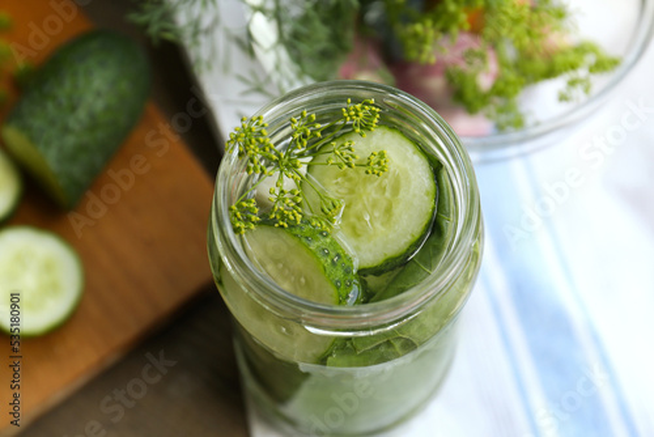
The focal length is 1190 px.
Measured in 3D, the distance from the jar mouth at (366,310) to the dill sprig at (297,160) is 4.9 cm.
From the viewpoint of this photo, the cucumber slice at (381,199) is 35.3 cm away.
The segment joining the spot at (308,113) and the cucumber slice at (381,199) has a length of 4.0 cm.
